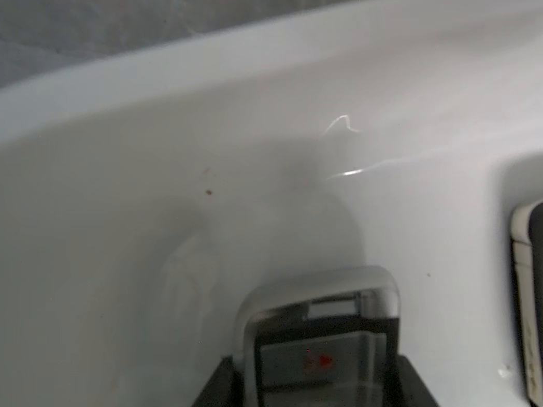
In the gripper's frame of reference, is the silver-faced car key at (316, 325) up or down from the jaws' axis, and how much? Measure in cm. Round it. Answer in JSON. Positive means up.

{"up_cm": 3}

